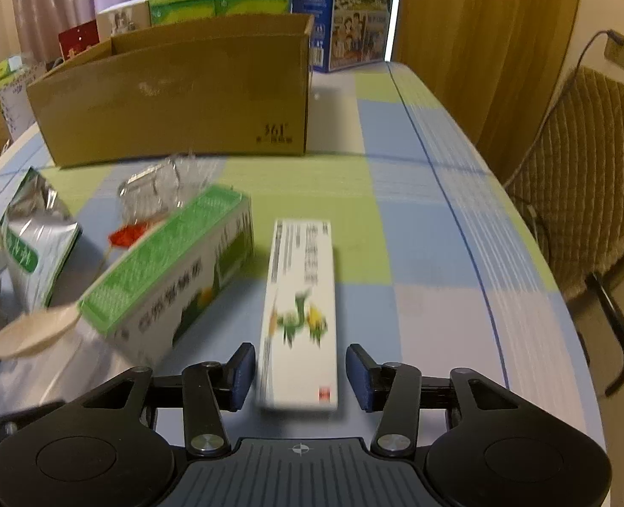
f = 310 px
The spot at pixel 92,105 has a depth from the camera of 25.9 cm.
The spot at pixel 130,380 has a depth from the camera of 7.3 cm.
The spot at pixel 552,264 has a depth from the camera of 61.6 cm.
The spot at pixel 183,211 has a depth from the camera of 17.4 cm.
